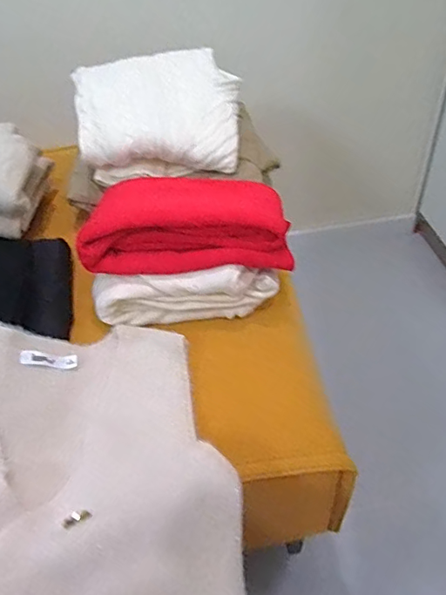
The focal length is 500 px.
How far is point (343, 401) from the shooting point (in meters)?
1.177

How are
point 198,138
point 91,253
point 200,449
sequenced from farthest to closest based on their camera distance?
point 198,138
point 91,253
point 200,449

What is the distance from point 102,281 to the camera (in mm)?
611

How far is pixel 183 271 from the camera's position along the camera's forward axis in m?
0.604

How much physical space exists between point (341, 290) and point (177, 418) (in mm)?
793

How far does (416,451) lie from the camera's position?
1.037m

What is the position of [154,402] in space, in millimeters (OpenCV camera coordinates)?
(-75, 115, 557)

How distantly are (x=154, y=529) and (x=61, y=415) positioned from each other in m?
0.178

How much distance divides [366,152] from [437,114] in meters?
0.168

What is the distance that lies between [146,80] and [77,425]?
481 mm

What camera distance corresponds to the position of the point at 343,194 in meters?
1.222

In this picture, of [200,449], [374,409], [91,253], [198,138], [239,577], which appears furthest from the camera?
[374,409]

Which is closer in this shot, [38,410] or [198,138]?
[38,410]

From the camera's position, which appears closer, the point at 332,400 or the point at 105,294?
the point at 105,294

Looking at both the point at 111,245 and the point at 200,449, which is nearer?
the point at 200,449

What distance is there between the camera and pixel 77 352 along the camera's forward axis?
598mm

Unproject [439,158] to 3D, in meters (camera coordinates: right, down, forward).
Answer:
(0.492, -0.315, 1.133)

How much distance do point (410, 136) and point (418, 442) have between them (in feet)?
2.217

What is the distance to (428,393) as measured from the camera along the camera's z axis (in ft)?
3.541

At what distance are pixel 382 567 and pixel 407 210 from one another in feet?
2.579

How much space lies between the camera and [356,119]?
1.157 m

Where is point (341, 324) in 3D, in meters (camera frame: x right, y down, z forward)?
(0.291, 0.066, 1.231)

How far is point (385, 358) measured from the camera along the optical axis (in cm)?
116.3
